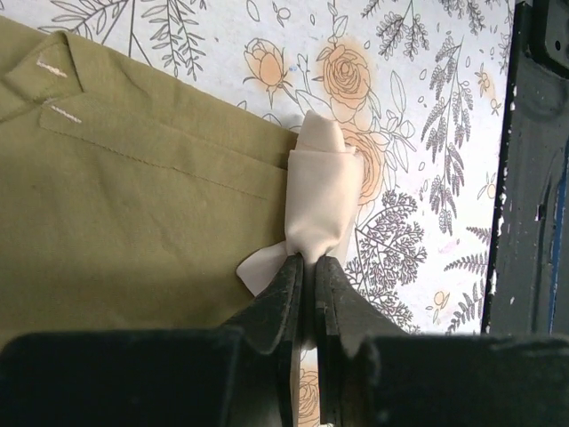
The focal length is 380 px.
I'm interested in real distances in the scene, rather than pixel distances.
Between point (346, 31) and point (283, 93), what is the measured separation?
0.151 ft

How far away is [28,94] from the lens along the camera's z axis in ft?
0.390

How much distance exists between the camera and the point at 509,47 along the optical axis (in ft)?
0.730

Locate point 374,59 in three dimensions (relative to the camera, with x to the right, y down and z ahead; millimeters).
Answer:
(43, -74, 180)

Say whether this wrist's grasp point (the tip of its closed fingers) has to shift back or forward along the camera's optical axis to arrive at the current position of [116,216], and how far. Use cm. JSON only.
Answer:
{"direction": "back", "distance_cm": 1.9}

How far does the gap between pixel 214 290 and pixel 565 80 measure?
26.9cm

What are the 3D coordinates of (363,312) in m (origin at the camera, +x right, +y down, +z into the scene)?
(0.018, 0.023, 0.086)

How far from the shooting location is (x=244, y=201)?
0.147 m

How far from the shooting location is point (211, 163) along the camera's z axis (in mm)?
140

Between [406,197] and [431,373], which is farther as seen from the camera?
[406,197]

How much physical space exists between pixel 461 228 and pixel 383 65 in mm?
98

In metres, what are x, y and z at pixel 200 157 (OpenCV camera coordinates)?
(-0.029, -0.020, 0.139)

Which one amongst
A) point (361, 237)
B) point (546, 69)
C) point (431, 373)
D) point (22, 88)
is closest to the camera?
point (431, 373)

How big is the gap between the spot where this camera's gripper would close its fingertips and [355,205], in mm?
29

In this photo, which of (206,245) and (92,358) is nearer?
(92,358)

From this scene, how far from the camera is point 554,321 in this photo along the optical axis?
9.52 inches

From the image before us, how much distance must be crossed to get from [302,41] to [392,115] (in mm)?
56

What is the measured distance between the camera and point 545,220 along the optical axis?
0.781 feet

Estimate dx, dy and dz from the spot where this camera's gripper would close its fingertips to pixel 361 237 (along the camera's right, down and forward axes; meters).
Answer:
(0.025, -0.009, 0.030)

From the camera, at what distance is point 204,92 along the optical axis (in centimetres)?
14.8

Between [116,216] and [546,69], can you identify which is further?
[546,69]

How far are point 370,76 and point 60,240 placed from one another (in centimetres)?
14.3

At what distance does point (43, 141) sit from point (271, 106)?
80mm

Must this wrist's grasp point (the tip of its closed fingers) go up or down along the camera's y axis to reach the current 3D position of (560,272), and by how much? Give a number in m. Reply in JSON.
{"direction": "down", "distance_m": 0.020}

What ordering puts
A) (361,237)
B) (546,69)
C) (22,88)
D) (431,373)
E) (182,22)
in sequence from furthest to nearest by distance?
(546,69) > (361,237) > (182,22) > (22,88) > (431,373)

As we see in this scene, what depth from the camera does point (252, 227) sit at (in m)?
0.150

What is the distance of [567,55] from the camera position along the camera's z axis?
0.762ft
